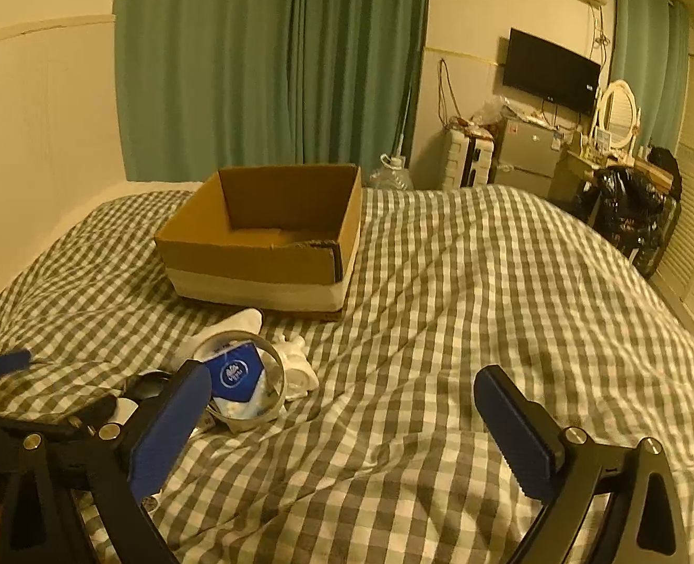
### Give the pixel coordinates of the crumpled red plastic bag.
This photo doesn't show any crumpled red plastic bag.

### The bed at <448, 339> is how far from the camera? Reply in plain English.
Estimated at 292 mm.

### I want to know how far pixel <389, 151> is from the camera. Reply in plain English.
Estimated at 1980 mm.

